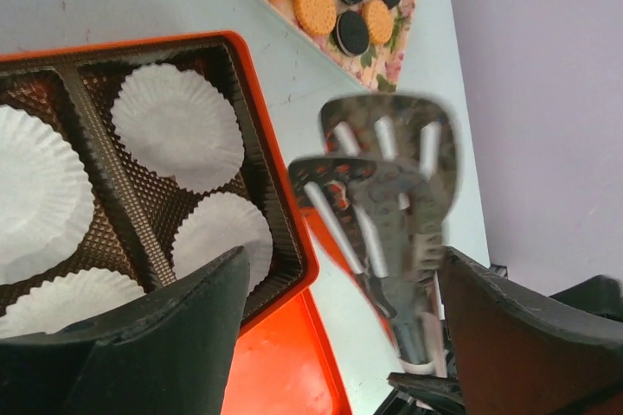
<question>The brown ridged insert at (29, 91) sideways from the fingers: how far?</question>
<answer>left 171 mm</answer>
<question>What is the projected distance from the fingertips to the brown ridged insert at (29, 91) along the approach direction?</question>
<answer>~97 mm</answer>
